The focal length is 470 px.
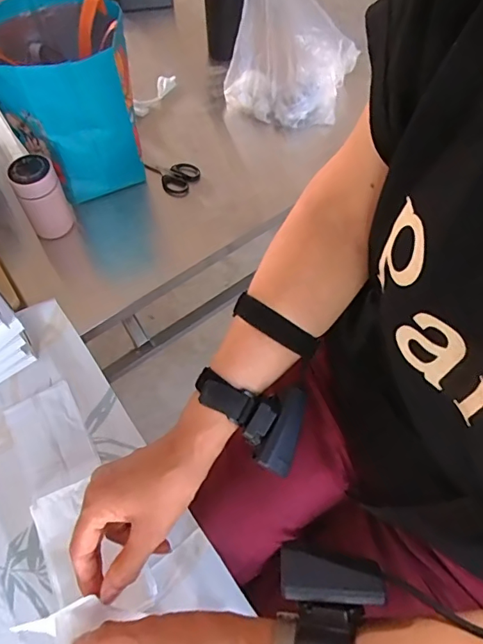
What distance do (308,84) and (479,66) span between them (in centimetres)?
67.7

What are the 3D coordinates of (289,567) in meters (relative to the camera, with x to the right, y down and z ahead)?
(0.031, 0.170, 0.352)

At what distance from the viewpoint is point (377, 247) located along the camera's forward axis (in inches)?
13.12

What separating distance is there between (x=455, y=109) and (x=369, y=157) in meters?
0.093

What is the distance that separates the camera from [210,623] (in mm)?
355

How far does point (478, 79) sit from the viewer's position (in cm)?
21.8

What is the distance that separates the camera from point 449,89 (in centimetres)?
23.1

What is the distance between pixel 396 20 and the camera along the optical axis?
26.3cm

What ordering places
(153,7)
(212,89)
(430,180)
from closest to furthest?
1. (430,180)
2. (212,89)
3. (153,7)

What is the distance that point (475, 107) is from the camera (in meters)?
0.224

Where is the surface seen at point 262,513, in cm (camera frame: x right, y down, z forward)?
(1.9, 18.8, 49.4)

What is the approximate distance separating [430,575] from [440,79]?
0.412 metres

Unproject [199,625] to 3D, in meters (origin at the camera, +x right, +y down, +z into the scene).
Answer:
(-0.032, 0.211, 0.354)

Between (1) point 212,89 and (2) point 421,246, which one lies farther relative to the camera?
(1) point 212,89

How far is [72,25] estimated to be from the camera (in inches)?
28.59

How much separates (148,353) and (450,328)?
0.694 meters

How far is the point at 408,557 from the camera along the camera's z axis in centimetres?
47.1

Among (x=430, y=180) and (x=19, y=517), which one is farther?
(x=19, y=517)

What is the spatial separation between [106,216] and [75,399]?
0.347 metres

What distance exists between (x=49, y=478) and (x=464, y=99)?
0.509 metres

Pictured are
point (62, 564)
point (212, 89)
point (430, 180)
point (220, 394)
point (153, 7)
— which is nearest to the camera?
point (430, 180)

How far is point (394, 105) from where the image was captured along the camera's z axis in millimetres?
267
